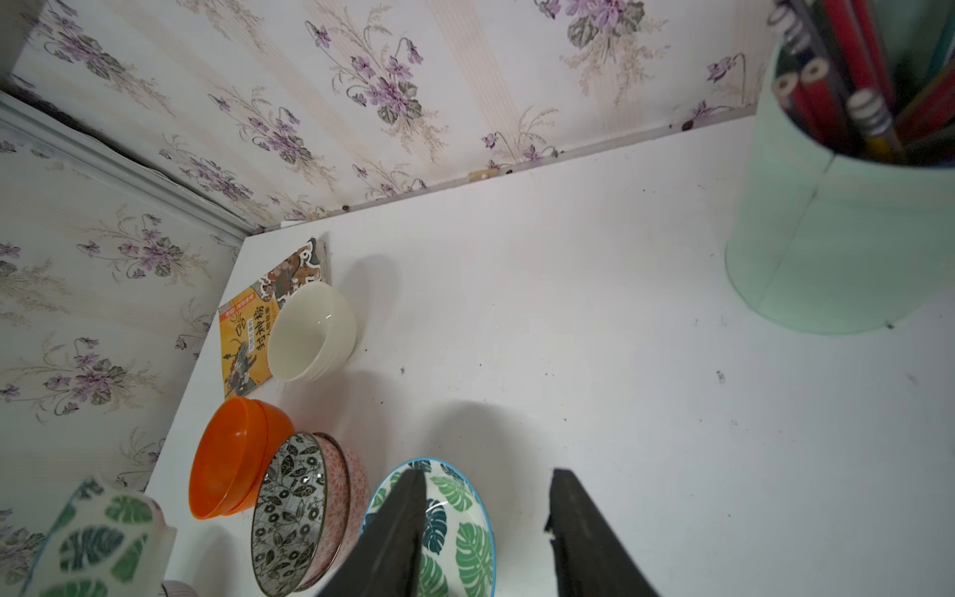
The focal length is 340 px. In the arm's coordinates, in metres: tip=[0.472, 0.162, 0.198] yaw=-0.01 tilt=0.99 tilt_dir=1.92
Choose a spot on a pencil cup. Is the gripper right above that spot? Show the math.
Pencil cup: pixel (837, 216)
Going straight down, the gripper lands at: (604, 474)
Offset right in the image ≈ 0.124 m
Offset up in the image ≈ 0.089 m
Image right, in the arm's axes = (cos(yaw), sin(yaw)) = (cos(-0.01), sin(-0.01)) = (1.000, -0.010)
Image up, in the arm's axes = (-sin(yaw), cos(yaw)) = (0.010, 1.000)
Move = offset right × image right + offset up × image up = 0.124 × (1.000, -0.010) + 0.089 × (0.010, 1.000) = (0.125, 0.088) m
New position = tip + move = (0.472, 0.162) + (0.125, 0.088) = (0.597, 0.250) m
Length of the move = √(0.125² + 0.088²) = 0.153 m
Lined up (within 0.02 m)? 0.153 ≥ 0.02, so no
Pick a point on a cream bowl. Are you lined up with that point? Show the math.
Cream bowl: pixel (310, 330)
Going straight down, the gripper lands at: (604, 474)
Offset right in the image ≈ -0.348 m
Offset up in the image ≈ 0.155 m
Image right, in the arm's axes = (cos(yaw), sin(yaw)) = (cos(-0.01), sin(-0.01)) = (1.000, -0.010)
Image up, in the arm's axes = (-sin(yaw), cos(yaw)) = (0.010, 1.000)
Move = offset right × image right + offset up × image up = -0.348 × (1.000, -0.010) + 0.155 × (0.010, 1.000) = (-0.346, 0.158) m
New position = tip + move = (0.472, 0.162) + (-0.346, 0.158) = (0.126, 0.320) m
Length of the move = √((-0.346)² + 0.158²) = 0.380 m
Lined up (within 0.02 m)? 0.380 ≥ 0.02, so no
